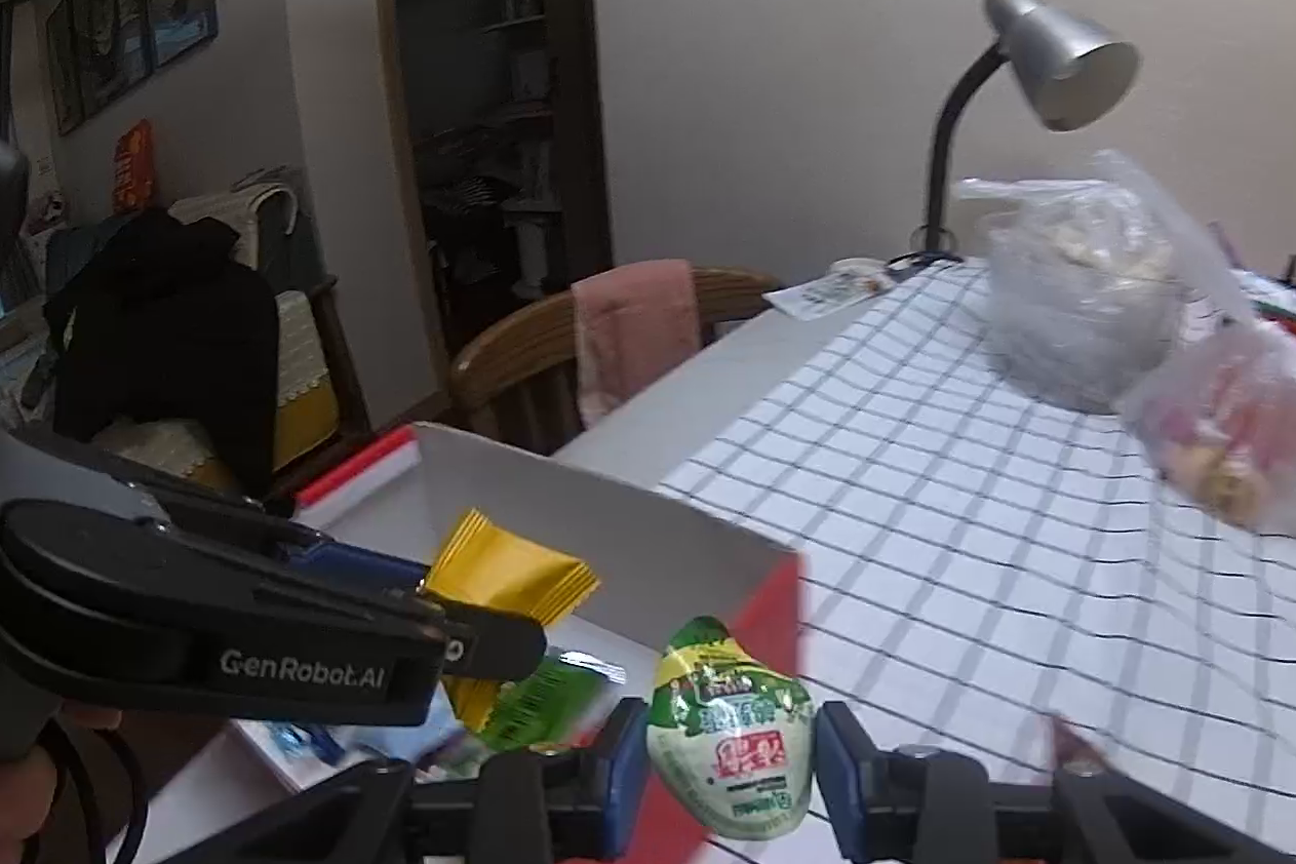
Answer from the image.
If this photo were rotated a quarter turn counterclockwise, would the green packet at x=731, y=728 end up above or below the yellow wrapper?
above
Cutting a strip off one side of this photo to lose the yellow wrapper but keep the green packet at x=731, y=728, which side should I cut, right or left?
left
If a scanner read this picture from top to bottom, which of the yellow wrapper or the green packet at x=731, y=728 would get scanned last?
the green packet
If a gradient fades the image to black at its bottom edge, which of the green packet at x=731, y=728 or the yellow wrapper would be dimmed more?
the green packet
